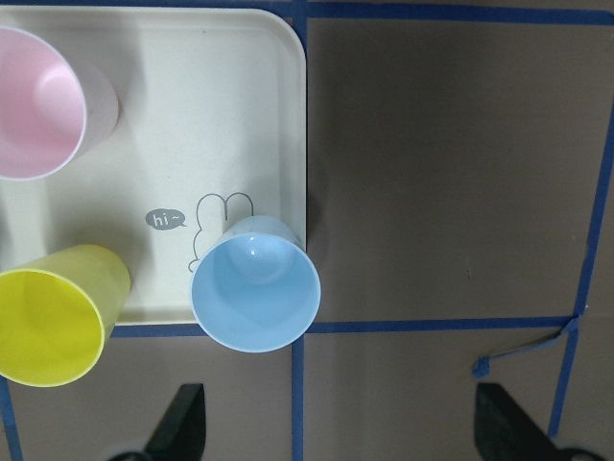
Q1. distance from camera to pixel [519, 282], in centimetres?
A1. Around 36.6 cm.

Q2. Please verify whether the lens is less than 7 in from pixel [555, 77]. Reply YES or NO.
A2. NO.

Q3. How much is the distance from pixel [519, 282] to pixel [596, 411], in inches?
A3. Around 6.4 in.

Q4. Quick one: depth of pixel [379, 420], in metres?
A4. Around 0.394 m.

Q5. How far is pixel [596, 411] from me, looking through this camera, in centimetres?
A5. Around 41.0 cm.

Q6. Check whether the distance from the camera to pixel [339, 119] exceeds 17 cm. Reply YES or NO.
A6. YES.

